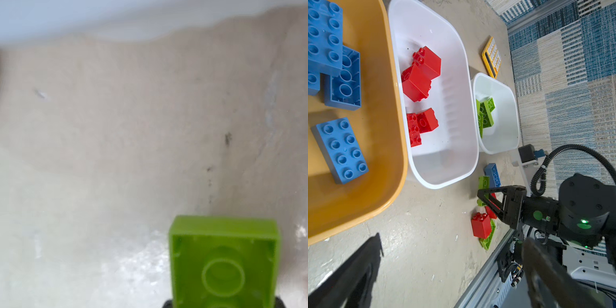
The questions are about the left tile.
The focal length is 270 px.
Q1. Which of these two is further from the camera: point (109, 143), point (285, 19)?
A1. point (109, 143)

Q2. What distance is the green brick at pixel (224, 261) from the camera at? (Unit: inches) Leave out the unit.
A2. 3.1

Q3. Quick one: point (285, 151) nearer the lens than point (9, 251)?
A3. Yes.

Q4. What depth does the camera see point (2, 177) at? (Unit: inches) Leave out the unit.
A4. 5.3

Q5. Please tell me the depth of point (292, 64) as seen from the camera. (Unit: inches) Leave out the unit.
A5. 3.6

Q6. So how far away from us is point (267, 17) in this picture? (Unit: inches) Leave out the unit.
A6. 3.6

